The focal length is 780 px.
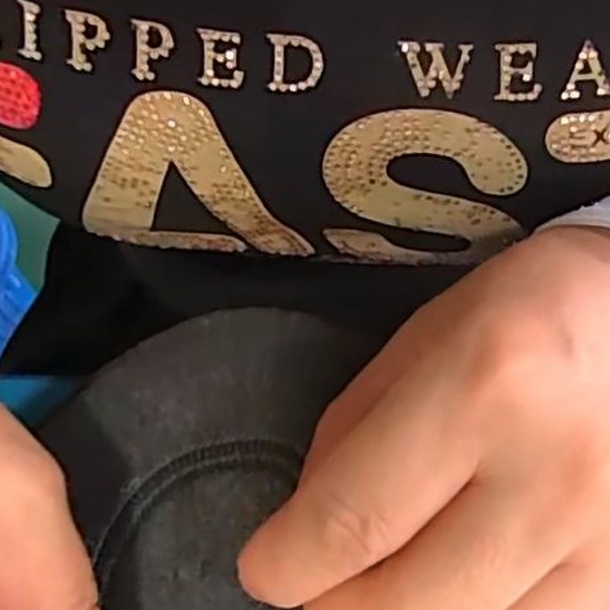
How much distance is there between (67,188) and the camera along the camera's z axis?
0.760 feet

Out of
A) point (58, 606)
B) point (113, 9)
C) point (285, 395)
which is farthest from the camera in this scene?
point (285, 395)

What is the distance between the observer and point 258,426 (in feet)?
0.718

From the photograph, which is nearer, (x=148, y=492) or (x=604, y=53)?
(x=604, y=53)

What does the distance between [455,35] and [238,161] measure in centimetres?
6.6

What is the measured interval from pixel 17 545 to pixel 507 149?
0.478ft

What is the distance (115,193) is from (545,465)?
145 millimetres

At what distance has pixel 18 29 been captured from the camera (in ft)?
0.681

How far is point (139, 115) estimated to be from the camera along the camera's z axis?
21.3cm

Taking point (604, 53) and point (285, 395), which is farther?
point (285, 395)

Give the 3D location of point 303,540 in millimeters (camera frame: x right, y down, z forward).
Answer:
(0, 46, 154)

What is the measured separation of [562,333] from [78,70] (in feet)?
0.455

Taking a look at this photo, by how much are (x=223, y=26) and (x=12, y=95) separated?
0.059 meters

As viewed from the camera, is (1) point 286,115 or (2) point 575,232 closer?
(2) point 575,232

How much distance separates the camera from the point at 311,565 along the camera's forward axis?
15.5 cm

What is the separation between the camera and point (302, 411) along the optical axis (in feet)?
0.718

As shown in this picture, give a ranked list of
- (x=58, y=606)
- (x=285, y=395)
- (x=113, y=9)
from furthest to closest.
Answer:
(x=285, y=395) > (x=113, y=9) > (x=58, y=606)

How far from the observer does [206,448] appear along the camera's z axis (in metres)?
0.218

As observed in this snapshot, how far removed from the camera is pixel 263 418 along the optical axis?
0.220 metres

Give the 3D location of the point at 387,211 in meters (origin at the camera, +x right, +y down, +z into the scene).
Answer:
(0.024, -0.026, 0.219)

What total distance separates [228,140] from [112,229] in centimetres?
5.5

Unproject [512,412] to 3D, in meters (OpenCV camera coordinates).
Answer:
(0.039, 0.020, 0.142)

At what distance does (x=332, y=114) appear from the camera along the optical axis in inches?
8.06
